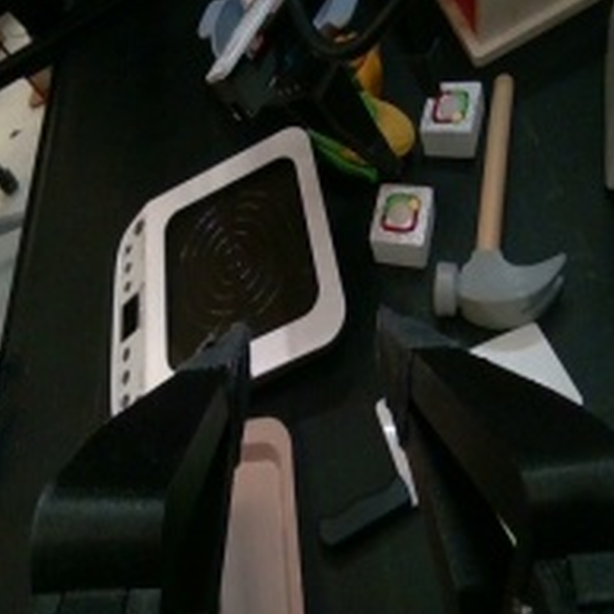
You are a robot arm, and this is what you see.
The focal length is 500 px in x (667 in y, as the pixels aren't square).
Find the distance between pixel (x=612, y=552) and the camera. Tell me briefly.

About 0.072 metres from the camera.

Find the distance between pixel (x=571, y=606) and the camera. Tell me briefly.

0.070 metres, roughly.

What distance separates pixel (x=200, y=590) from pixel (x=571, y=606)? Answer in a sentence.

My estimate is 0.071 metres.

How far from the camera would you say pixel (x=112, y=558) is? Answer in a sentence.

It's 0.073 metres away.

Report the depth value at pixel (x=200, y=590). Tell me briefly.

Roughly 0.106 metres.

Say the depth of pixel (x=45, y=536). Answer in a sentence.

Its depth is about 0.074 metres.

